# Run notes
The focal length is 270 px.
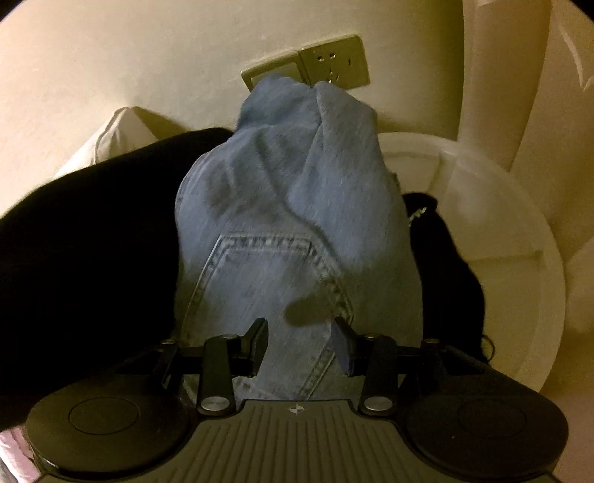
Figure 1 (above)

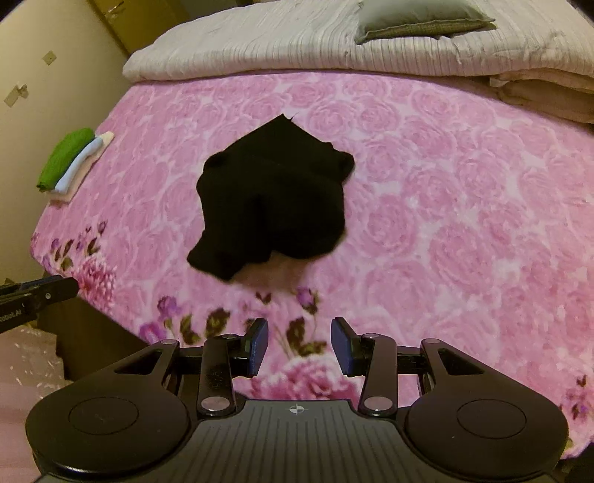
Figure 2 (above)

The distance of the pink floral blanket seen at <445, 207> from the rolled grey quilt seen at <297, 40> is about 0.655 m.
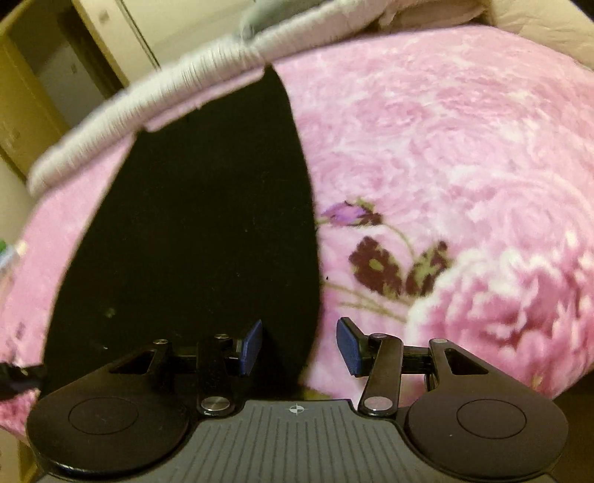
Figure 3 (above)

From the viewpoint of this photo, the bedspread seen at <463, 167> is 0.214 m away.
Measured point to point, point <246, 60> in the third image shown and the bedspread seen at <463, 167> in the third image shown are 0.680 m apart.
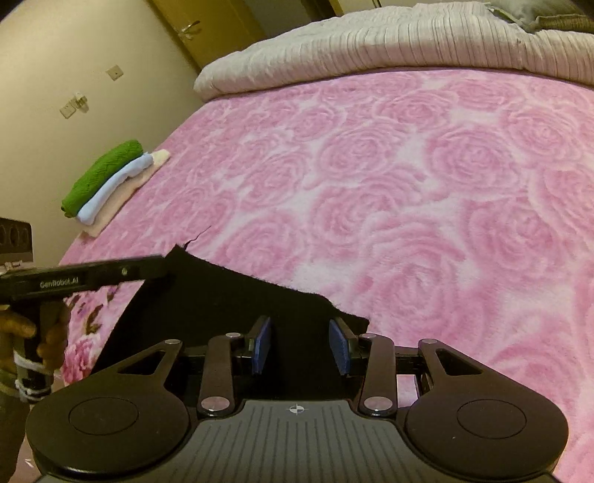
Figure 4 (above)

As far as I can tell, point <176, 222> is 0.443 m from the camera.
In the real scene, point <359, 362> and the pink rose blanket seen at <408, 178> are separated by 0.248 m, point to point.
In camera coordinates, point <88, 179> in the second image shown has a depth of 0.790 m.
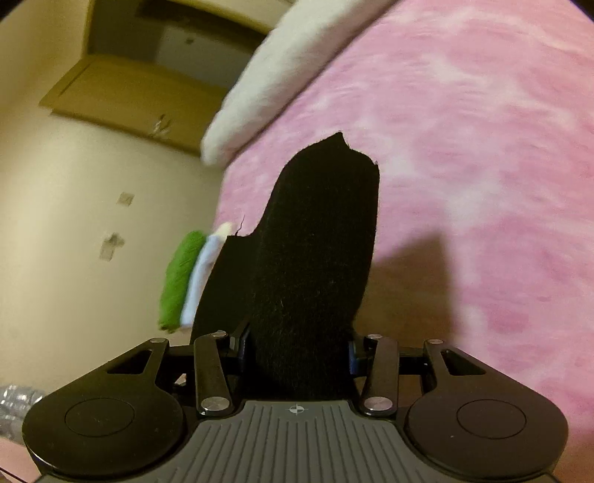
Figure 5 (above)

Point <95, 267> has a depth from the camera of 1.410 m.
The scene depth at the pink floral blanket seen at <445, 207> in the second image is 0.464 m.
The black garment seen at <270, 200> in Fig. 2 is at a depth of 0.389 m.
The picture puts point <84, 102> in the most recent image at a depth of 1.307 m.
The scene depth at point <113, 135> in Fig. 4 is 1.327 m.
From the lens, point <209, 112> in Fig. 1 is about 0.307 m away.
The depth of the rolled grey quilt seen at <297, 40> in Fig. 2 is 0.654 m.
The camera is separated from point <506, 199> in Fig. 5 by 0.180 m.
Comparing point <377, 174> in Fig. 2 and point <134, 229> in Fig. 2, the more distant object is point <134, 229> in Fig. 2.
